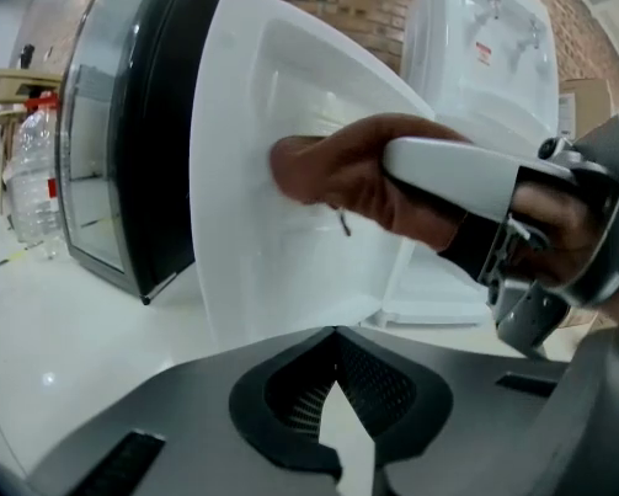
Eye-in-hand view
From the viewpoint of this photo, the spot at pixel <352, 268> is 11.1 in away.
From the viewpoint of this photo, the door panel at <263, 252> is 7.1 in away.
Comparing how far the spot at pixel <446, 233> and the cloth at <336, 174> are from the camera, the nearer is the spot at pixel <446, 233>.
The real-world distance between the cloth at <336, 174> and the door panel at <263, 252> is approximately 4.1 in.
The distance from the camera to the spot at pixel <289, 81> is 4.6 in.
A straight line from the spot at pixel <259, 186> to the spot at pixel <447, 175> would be 5.2 in long.
